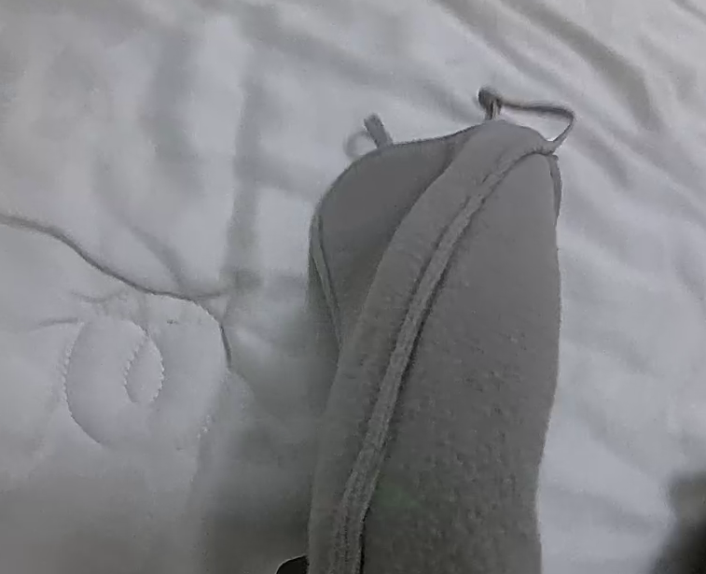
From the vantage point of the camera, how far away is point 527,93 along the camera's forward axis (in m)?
0.193

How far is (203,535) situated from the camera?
0.119 m

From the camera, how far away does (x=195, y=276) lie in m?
0.148

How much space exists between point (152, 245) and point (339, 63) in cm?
9.0

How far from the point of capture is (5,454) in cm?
12.1

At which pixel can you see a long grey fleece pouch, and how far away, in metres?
[444,391], 0.073 metres

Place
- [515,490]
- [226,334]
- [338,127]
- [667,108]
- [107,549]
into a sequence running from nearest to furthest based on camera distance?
1. [515,490]
2. [107,549]
3. [226,334]
4. [338,127]
5. [667,108]

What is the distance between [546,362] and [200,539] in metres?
0.087

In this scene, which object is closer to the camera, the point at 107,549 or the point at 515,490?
the point at 515,490

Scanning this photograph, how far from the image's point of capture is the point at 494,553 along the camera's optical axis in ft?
0.200

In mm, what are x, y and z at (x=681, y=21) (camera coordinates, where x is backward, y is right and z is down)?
(-236, 161, -141)

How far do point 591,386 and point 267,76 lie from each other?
140 mm

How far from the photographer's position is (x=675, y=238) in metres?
0.171

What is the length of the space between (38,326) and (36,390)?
0.059ft

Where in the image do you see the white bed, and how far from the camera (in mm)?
(22, 203), 153 mm

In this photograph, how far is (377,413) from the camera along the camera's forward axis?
7.2cm

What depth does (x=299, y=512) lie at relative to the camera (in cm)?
12.4

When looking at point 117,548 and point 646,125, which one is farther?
point 646,125

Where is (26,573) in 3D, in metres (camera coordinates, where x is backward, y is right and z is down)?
(-0.109, -0.080, 0.064)
